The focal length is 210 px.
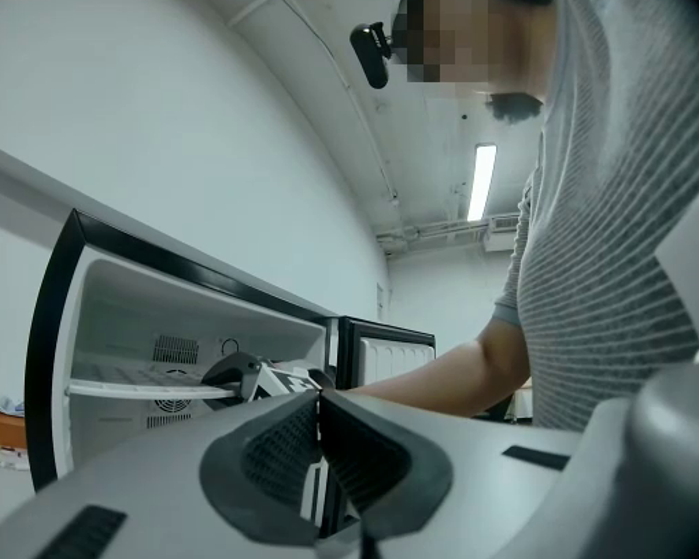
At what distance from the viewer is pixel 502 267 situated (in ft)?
10.710

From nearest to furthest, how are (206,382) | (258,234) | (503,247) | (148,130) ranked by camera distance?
(206,382)
(148,130)
(258,234)
(503,247)

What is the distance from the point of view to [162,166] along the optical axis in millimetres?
504

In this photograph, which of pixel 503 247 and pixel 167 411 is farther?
pixel 503 247

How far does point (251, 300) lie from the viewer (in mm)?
238

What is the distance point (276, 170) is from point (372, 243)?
206.6 cm

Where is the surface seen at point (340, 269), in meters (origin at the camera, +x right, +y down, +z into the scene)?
(-0.078, -0.092, 1.857)

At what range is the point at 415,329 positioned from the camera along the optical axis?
3.443 metres

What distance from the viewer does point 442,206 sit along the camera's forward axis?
9.552 feet

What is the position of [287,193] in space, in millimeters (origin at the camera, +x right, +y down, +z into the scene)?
(-380, -548, 1218)

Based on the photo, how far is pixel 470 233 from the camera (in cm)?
338.1

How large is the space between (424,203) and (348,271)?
1.703m

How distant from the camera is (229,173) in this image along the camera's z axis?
801mm

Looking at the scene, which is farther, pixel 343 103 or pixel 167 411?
pixel 343 103

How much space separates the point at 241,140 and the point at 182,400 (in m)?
1.165

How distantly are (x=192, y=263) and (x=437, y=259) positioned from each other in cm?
393.9

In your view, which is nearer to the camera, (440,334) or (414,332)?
(414,332)

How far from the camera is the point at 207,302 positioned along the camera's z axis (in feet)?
0.648

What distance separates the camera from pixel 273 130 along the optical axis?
3.737ft

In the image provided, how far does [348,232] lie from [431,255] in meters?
2.158

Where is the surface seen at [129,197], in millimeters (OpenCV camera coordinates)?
(-663, -268, 404)

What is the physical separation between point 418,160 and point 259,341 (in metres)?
2.611

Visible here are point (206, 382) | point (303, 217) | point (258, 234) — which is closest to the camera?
point (206, 382)
